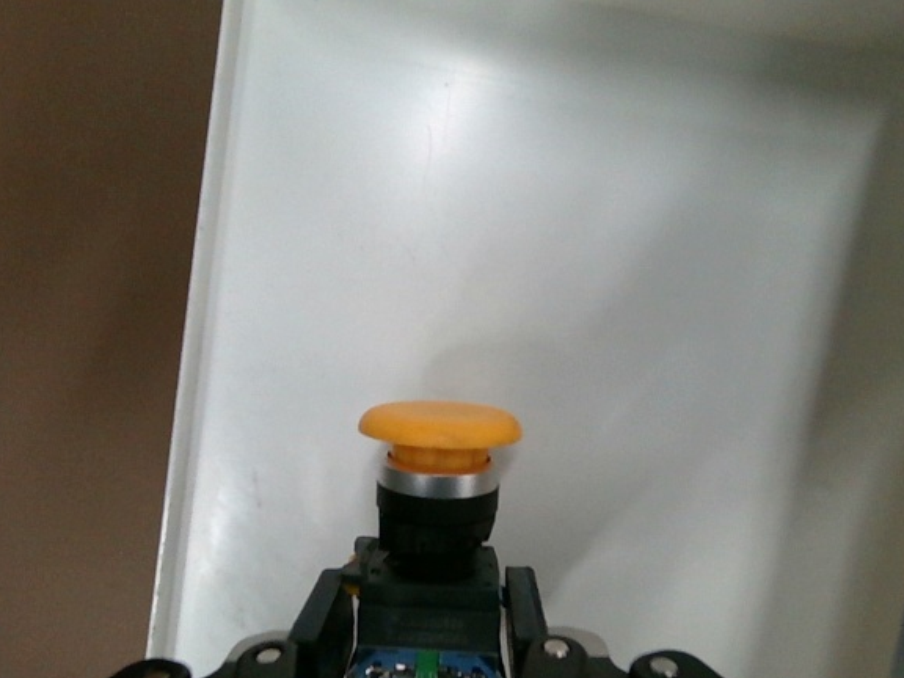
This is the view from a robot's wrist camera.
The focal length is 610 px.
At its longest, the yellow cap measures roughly 3.7cm.
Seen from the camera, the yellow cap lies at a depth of 13.9cm.
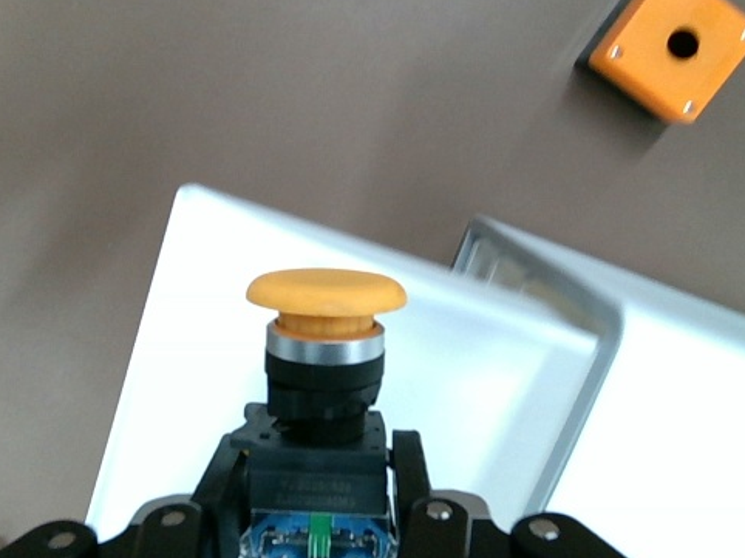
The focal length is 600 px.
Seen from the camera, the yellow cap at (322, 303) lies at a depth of 13.8cm.
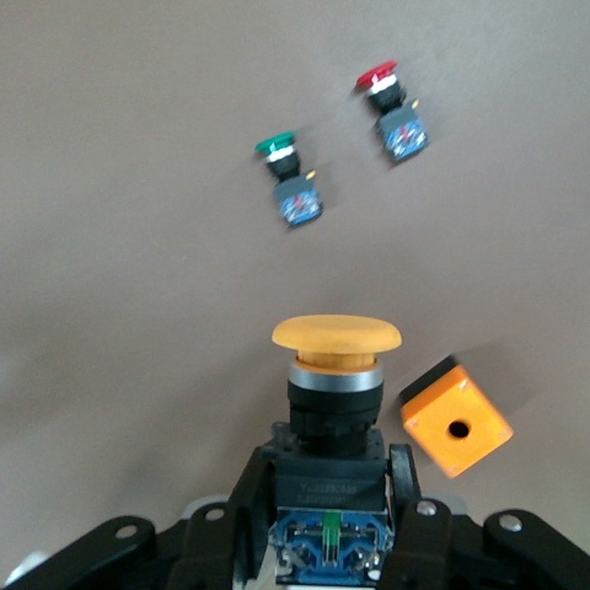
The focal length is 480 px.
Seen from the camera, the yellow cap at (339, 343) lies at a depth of 13.7cm.
